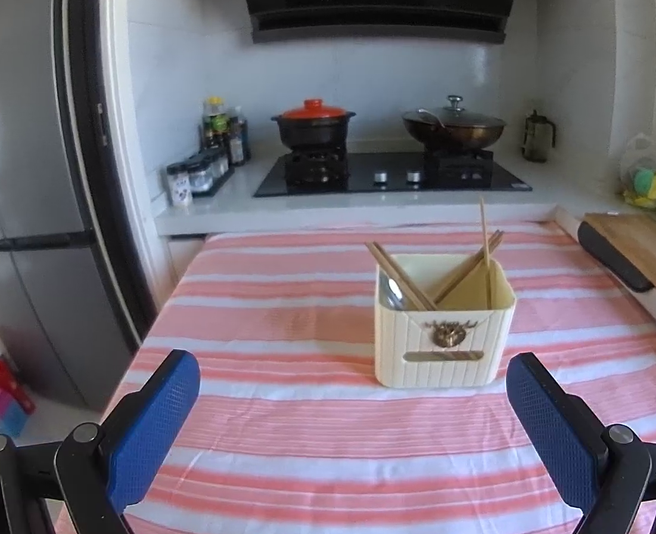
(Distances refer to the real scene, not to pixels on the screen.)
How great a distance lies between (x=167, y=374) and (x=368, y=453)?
13.02 inches

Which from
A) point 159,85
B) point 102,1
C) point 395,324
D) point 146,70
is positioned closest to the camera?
point 395,324

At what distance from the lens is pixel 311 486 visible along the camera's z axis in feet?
1.093

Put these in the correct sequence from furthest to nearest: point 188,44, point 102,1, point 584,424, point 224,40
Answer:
point 224,40, point 188,44, point 102,1, point 584,424

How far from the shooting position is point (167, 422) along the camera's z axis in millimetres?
90

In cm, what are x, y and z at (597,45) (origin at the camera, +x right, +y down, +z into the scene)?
(79.1, -65.1, 72.4)

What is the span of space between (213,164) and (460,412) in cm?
92.8

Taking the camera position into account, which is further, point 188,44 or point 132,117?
point 188,44

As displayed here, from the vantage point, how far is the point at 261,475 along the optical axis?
345 millimetres

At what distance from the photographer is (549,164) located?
1131 mm

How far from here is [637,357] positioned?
40.3cm

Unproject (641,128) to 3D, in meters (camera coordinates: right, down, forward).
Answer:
(0.935, -0.404, 0.743)

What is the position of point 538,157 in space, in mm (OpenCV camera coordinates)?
(784, -404, 1174)

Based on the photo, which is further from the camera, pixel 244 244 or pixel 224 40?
pixel 224 40

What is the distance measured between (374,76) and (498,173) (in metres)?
0.568

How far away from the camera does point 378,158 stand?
1207 millimetres

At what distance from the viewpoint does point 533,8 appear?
0.993 m

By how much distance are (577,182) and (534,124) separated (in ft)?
1.026

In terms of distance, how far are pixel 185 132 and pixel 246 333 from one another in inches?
30.44

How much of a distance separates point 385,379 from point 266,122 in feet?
3.681

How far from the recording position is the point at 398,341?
403mm

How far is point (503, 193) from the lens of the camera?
2.882 ft
